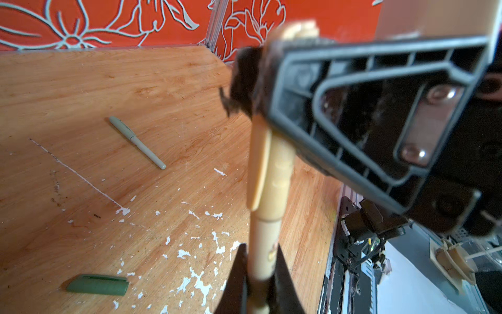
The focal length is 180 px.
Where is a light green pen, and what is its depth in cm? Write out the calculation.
Pixel: (119, 124)
Opposite edges: (110, 116), (165, 167)
Size in pixels = sqrt((165 - 110)**2 + (167 - 116)**2) = 75 px
Actual size ~ 14.0 cm
Depth = focal length * actual size / size in pixels = 180 * 14.0 / 75 = 33.6 cm
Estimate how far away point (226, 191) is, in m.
0.368
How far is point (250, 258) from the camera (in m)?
0.075
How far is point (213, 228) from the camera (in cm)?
31.1
